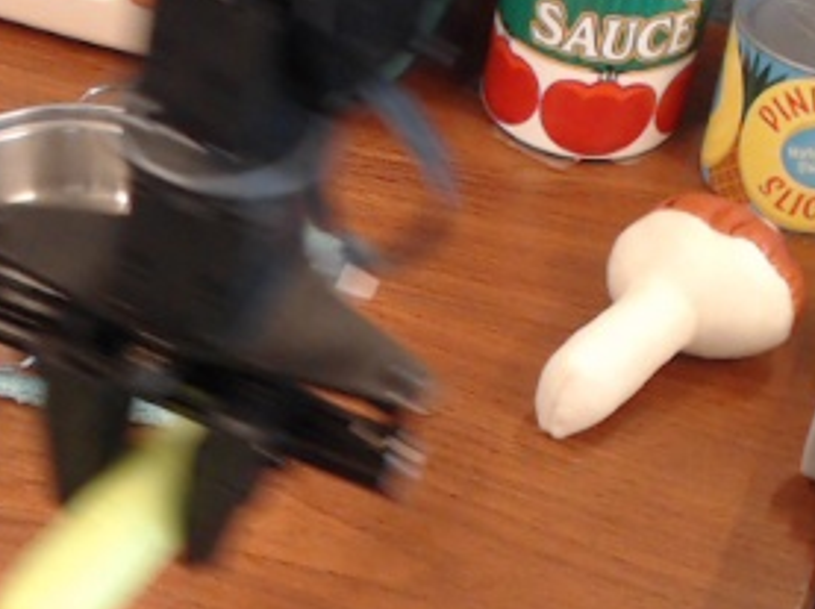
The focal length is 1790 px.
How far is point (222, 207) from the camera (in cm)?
31.7
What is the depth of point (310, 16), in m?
0.29
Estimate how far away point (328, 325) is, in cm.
36.0
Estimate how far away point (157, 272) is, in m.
0.34
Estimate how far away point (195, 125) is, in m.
0.32
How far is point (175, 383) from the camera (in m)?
0.37
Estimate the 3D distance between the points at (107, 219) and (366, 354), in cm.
6.3
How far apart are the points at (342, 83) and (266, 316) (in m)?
0.07
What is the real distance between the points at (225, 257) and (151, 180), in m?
0.02
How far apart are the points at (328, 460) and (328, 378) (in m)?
0.03
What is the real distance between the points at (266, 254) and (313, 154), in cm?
2.3
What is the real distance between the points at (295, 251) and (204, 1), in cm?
7.6
